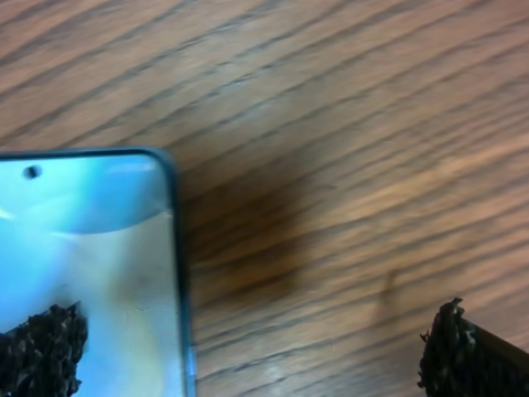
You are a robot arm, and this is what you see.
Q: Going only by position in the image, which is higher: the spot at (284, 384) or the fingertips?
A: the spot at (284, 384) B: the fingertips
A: B: the fingertips
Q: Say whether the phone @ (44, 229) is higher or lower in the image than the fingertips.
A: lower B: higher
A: B: higher
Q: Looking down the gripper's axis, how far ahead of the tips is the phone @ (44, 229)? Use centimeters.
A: 2.0 cm.
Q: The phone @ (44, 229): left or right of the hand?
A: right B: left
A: B: left
